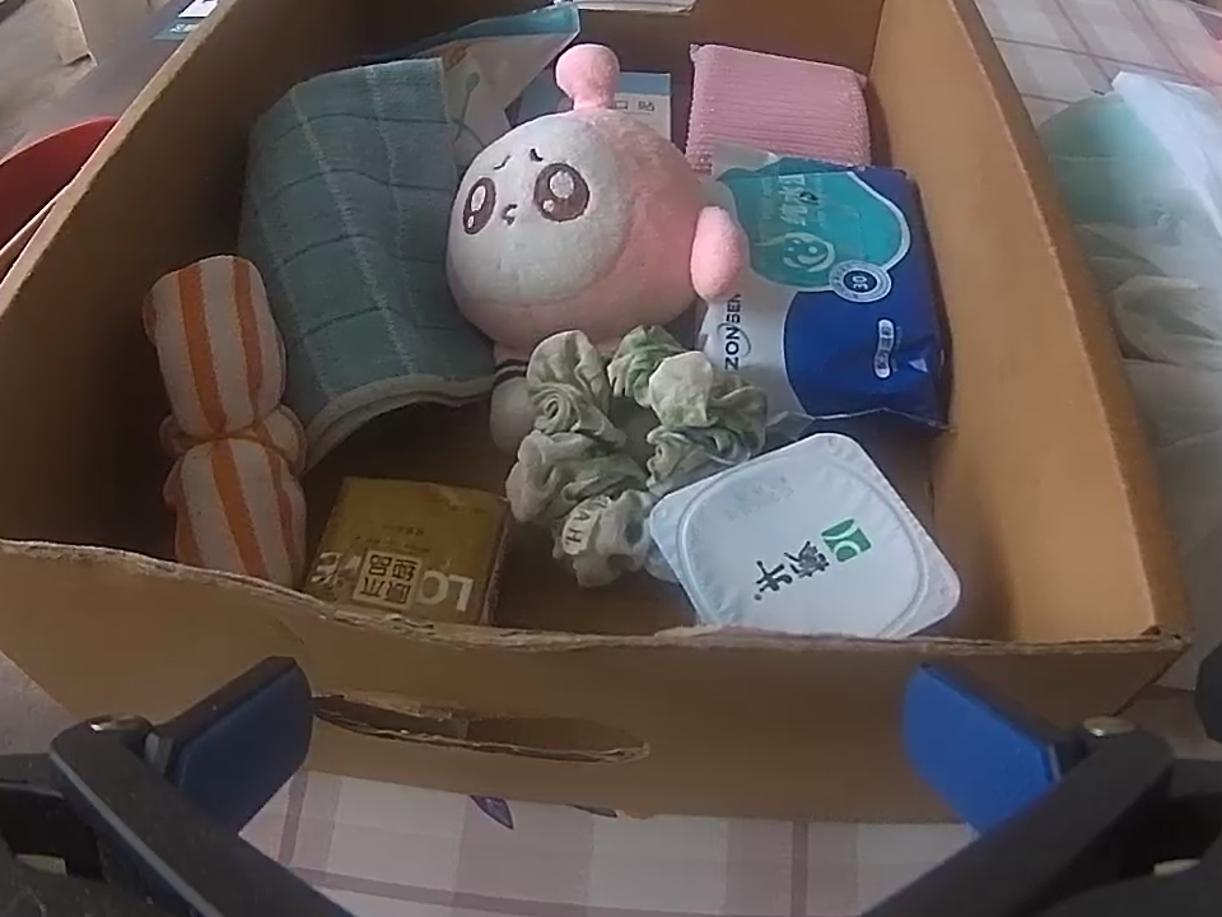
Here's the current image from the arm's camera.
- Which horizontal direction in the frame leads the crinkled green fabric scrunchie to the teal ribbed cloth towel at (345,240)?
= left
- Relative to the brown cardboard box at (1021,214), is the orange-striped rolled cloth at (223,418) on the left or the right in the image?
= left
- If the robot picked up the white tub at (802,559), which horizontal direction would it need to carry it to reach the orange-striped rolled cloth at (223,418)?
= left
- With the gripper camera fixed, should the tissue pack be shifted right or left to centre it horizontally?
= left
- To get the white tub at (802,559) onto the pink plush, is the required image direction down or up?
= up
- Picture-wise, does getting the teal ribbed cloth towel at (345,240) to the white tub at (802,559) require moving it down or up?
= down
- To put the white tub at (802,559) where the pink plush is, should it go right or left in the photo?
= left
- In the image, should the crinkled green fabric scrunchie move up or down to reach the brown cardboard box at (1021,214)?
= up
